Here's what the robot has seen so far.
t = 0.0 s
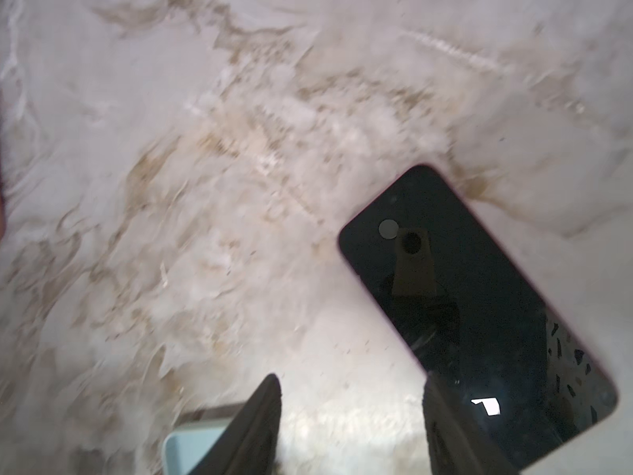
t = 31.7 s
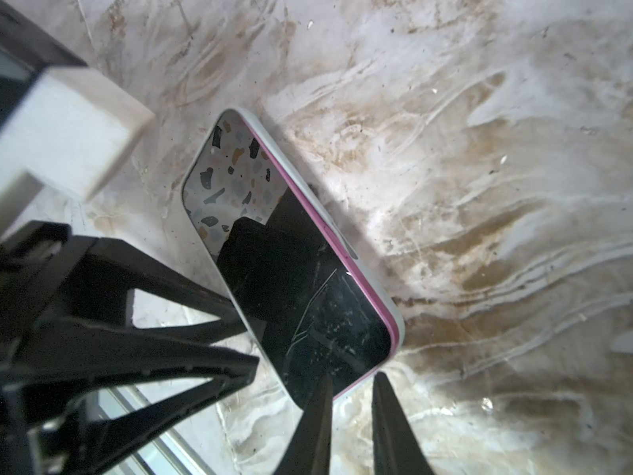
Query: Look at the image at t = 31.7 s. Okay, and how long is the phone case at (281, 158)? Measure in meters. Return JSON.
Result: {"estimate_m": 0.155}
